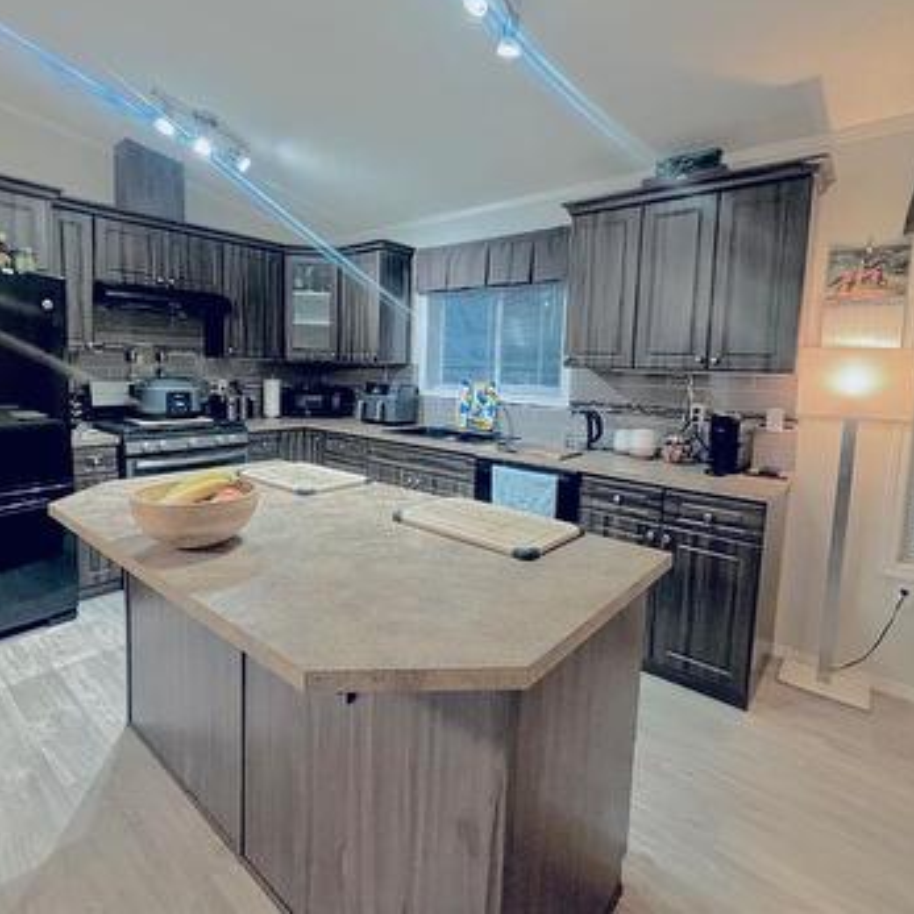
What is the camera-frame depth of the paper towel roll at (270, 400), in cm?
464.5
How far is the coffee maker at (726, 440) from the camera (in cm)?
278.9
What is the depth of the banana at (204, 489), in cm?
149.4
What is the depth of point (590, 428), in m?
3.445
